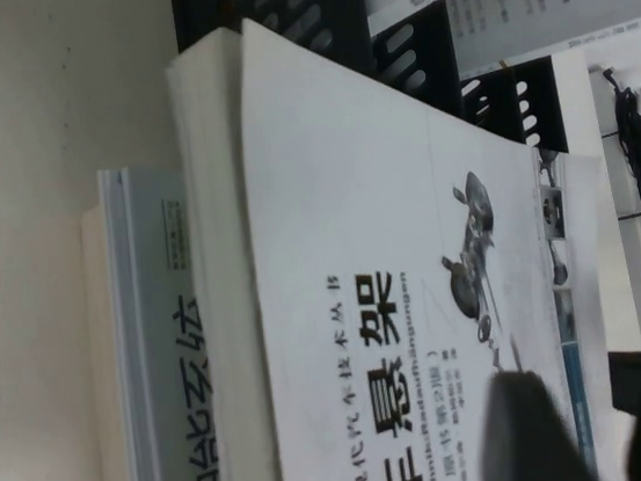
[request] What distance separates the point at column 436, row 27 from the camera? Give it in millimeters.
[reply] 349
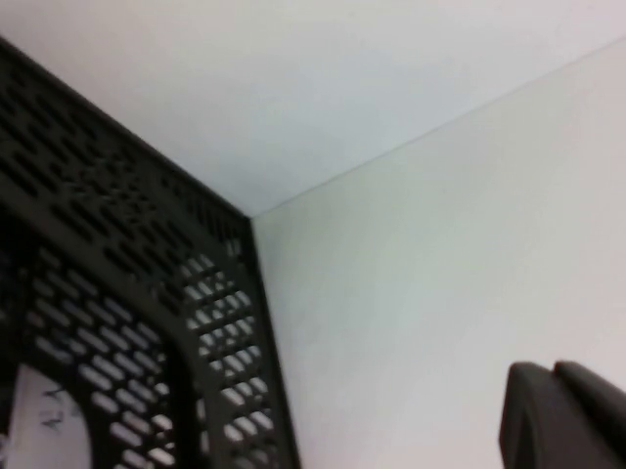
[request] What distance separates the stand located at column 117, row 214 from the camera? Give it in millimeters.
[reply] 323
